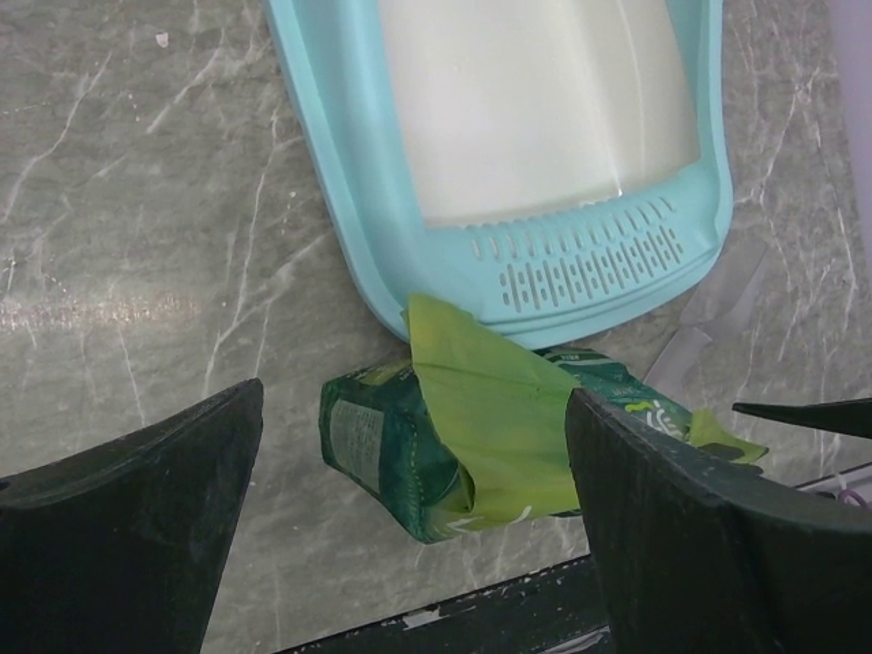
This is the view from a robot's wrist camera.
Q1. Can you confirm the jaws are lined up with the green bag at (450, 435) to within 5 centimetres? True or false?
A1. false

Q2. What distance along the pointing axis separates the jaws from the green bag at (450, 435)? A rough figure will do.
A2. Roughly 1 inch ahead of the tips.

